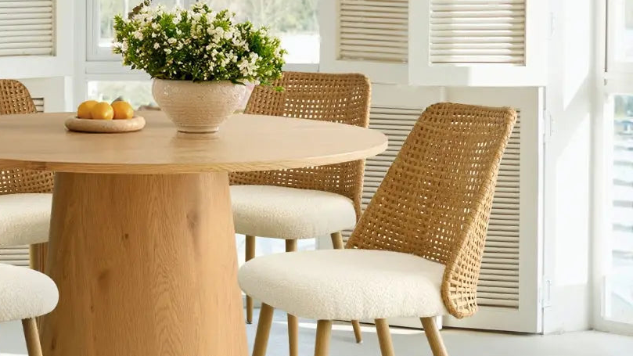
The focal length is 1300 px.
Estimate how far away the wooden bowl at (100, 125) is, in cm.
338.5
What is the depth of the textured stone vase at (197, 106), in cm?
328.3
